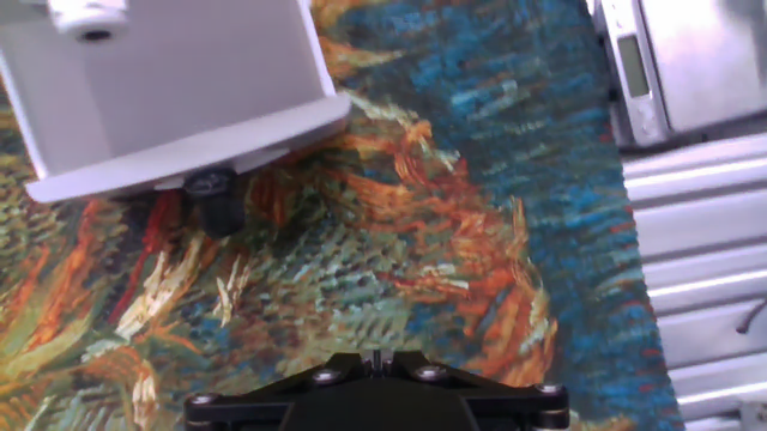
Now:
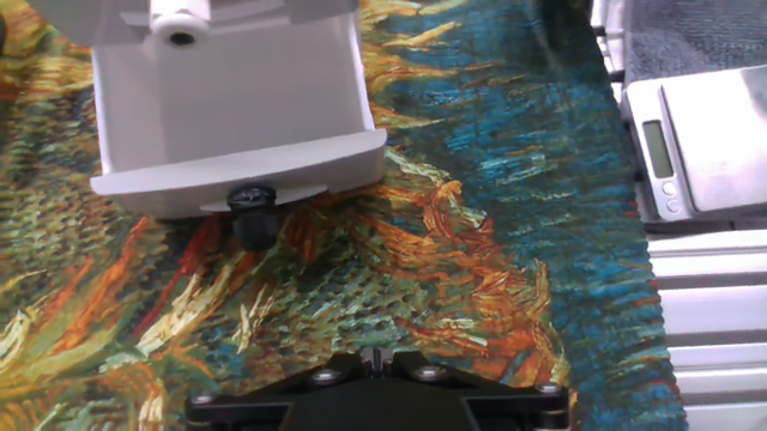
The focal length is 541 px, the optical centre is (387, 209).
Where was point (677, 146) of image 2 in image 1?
[653, 62]
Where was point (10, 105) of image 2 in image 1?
out of view
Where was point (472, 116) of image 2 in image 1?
[437, 44]
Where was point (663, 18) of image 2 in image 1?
out of view
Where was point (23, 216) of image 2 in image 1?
out of view
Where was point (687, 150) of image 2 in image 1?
[663, 65]
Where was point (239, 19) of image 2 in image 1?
out of view
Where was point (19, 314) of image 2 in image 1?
out of view
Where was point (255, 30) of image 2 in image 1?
out of view
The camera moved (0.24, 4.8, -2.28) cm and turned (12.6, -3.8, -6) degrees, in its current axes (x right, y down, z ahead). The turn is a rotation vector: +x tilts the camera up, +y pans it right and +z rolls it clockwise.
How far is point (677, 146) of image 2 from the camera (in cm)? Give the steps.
Match in image 1: (653, 62)
Lens distortion: small
Without the rotation = (653, 62) rotated by (-12.6, 3.8, 6) degrees = (698, 212)
Shift in y = 212 - 146 = 66 px
Pixels from centre = 212 - 209 = 3 px
Depth = (focal length × move down - pixels from centre × move ahead) / shift = (541 × 4.8 - 3 × (-2.28)) / 66 = (2596.8 - (-6.84)) / 66 = 2603.64 / 66 = 39.4 cm
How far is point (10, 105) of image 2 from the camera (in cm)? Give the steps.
Match in image 1: out of view, so can't triangulate
Depth by eye ≈ 40.5 cm
